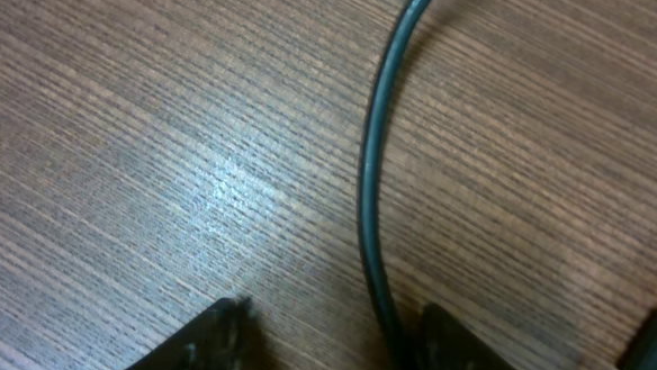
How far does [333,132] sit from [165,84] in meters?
0.056

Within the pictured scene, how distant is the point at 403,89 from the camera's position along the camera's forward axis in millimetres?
116

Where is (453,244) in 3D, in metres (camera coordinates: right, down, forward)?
(0.037, 0.018, 0.107)

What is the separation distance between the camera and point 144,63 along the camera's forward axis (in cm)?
11.8

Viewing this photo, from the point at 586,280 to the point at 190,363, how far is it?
108mm

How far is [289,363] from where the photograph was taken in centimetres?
10.6

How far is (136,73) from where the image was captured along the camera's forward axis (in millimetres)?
117

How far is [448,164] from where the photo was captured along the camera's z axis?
113mm

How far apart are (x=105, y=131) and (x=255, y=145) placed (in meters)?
0.048

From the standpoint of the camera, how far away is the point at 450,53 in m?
0.119

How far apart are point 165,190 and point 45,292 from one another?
0.147ft

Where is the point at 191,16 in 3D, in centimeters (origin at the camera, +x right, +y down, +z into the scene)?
(-4.5, -5.6, 12.1)

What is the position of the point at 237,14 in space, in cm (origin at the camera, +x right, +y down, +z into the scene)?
(-3.0, -5.7, 12.2)

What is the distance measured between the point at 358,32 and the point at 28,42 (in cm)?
10.7

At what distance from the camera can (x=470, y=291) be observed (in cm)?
10.4

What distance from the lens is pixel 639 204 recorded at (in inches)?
4.25

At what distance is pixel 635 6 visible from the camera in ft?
0.396

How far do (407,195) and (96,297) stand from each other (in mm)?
96
